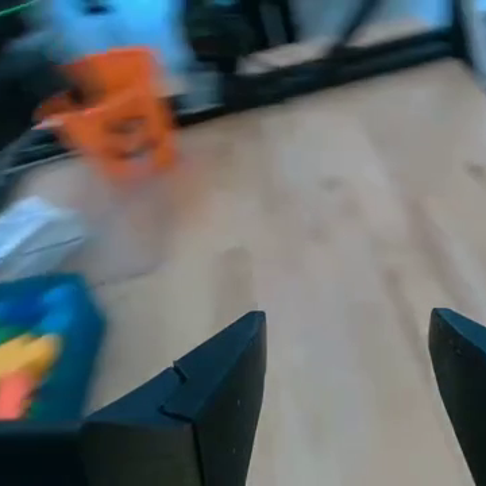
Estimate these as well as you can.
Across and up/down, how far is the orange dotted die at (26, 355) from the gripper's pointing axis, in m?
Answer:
It's 0.25 m left and 0.16 m down in the gripper's frame.
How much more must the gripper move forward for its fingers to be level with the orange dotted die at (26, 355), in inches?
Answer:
About 9 in along the axis.
